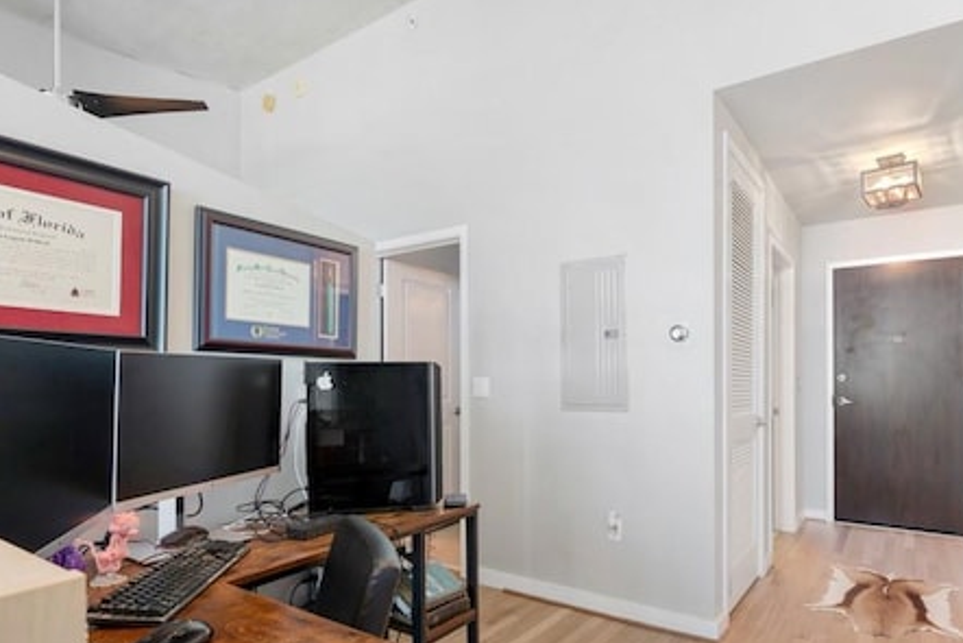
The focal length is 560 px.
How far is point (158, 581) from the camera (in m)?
1.151
